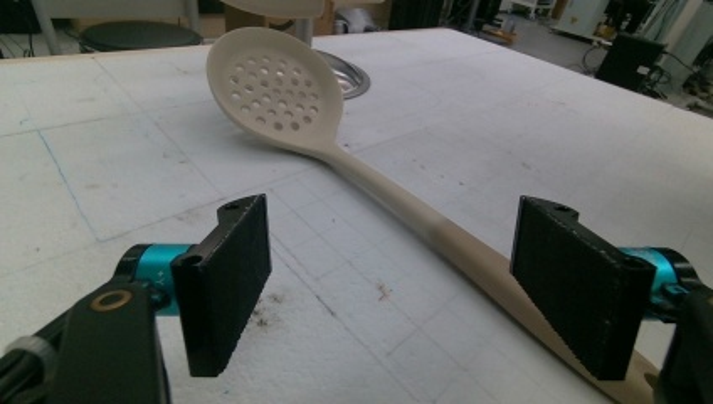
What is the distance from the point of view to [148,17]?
1698 millimetres

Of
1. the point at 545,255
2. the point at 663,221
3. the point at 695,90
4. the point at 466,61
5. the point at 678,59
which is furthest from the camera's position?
the point at 695,90

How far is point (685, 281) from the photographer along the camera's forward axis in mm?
72

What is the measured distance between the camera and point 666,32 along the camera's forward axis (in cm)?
282.6

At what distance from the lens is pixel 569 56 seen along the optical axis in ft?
10.829

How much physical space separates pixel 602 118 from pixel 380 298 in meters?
0.412

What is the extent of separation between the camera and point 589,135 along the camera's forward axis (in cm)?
37.6

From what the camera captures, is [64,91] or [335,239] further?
[64,91]

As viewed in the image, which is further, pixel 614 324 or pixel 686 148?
pixel 686 148

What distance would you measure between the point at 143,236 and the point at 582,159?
0.349 meters

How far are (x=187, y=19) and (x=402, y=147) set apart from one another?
1.890 metres

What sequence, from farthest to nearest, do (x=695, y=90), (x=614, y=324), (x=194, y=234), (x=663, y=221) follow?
(x=695, y=90), (x=663, y=221), (x=194, y=234), (x=614, y=324)

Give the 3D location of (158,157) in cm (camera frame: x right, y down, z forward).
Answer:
(-12.5, -2.7, 23.0)

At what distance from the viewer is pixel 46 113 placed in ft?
0.827

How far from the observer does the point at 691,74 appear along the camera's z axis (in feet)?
9.374

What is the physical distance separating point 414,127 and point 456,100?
10.5 centimetres

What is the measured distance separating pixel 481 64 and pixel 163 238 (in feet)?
1.676

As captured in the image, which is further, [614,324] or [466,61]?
[466,61]

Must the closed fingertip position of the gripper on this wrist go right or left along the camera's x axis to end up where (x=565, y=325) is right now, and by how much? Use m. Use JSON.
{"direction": "right", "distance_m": 0.037}

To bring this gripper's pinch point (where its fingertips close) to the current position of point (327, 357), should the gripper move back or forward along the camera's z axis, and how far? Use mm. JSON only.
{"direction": "forward", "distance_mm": 29}

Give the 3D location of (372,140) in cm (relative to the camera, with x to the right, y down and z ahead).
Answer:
(1.4, -4.8, 29.3)

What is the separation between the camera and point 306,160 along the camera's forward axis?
9.97 inches

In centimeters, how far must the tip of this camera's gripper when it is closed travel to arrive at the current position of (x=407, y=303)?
7.0

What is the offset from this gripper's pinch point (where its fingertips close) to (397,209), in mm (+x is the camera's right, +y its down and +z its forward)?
(14, -1, 97)

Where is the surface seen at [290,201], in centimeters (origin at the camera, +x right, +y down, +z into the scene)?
(-3.8, 0.0, 21.5)

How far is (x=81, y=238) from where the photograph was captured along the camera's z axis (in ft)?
0.556

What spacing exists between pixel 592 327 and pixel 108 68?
400 millimetres
